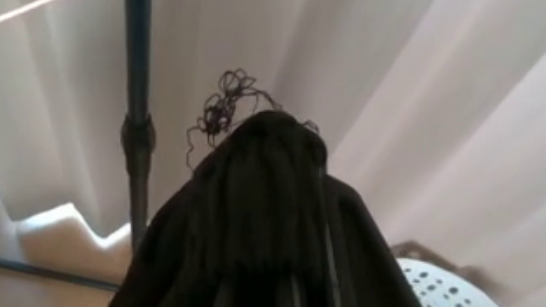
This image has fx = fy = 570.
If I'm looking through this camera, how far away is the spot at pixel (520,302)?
Depth: 1239 millimetres.
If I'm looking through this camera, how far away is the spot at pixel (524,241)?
Depth: 1027 millimetres.
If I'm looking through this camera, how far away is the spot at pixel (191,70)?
Depth: 802 millimetres.
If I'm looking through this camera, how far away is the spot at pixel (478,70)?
Depth: 700 millimetres.
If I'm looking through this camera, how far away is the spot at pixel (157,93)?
Depth: 858 millimetres.
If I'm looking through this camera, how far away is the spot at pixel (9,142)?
Depth: 1023 millimetres.
